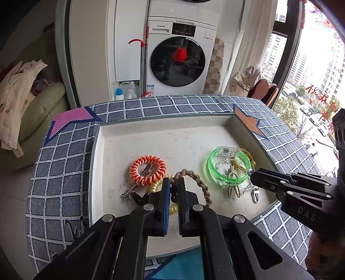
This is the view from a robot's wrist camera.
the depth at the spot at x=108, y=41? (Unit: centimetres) 56.5 cm
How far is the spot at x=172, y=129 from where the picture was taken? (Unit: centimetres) 26.2 cm
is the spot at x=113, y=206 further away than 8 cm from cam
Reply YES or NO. YES
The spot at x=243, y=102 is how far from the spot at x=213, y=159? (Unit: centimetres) 31.5 cm
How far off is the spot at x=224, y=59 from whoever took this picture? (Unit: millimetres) 1129 mm
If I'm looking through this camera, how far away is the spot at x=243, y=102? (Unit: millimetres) 409 mm
